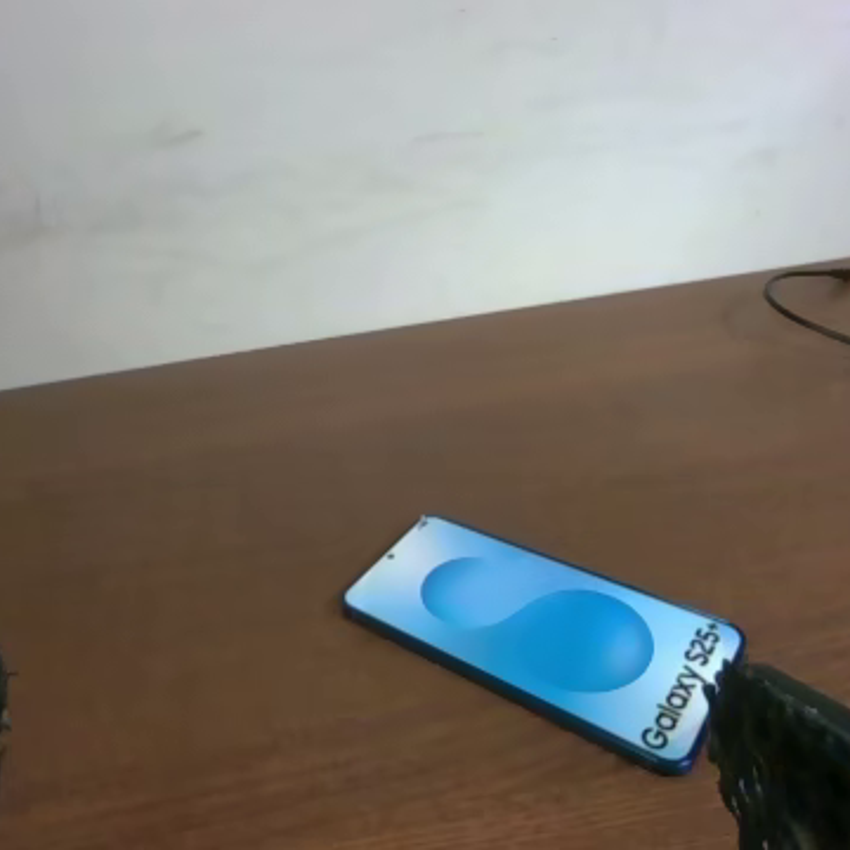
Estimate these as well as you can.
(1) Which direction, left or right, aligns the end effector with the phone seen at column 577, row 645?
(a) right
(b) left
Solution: (a)
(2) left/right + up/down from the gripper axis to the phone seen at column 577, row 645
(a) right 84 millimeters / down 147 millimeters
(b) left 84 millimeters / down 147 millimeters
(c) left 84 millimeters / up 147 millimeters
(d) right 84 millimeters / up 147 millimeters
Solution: (a)
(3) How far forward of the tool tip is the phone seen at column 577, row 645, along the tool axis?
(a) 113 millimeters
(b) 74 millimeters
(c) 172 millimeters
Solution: (c)
